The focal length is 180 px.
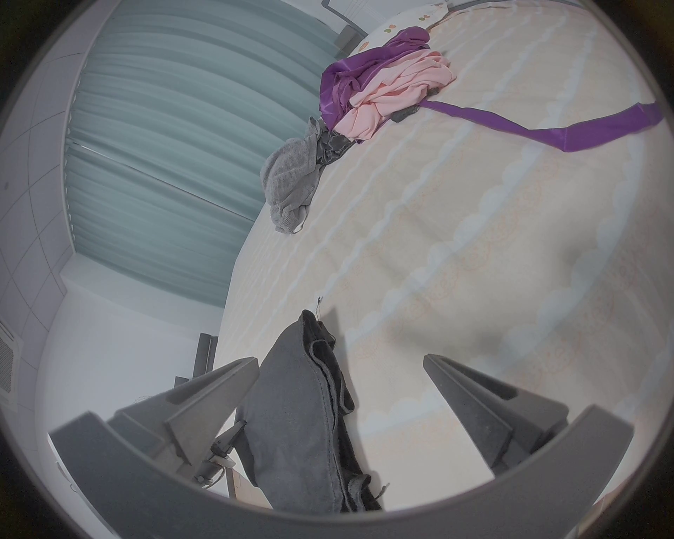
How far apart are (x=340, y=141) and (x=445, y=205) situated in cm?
32.2

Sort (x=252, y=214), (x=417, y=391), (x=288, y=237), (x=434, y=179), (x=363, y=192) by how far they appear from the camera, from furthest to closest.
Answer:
(x=252, y=214) > (x=288, y=237) > (x=363, y=192) > (x=434, y=179) > (x=417, y=391)

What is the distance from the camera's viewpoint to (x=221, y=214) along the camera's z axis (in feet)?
4.905

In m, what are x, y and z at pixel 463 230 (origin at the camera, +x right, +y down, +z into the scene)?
(0.091, -0.029, 0.113)

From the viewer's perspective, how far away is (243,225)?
1630 mm

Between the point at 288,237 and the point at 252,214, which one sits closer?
the point at 288,237

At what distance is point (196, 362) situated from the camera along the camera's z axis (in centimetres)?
180.0

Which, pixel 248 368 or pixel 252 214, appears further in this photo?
pixel 252 214

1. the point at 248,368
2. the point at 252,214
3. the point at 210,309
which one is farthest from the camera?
the point at 210,309

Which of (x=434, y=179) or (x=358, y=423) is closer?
(x=358, y=423)

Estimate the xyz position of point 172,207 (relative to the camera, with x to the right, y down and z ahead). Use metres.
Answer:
(-1.543, -0.588, 1.296)

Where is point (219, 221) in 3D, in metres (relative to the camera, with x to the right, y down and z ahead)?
(-1.131, -0.467, 1.540)

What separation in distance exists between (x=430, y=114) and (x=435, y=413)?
0.306 m

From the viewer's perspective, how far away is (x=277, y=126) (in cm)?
111.4

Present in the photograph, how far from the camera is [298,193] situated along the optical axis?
0.386 meters

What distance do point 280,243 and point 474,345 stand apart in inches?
18.01

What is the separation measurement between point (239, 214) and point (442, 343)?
1.835 m

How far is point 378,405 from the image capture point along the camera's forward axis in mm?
118

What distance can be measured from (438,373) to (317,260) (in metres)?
0.221

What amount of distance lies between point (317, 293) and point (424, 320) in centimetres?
15.0

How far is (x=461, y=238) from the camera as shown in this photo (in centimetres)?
11.3

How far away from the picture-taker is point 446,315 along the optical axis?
0.349ft

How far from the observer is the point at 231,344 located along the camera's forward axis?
0.605 m
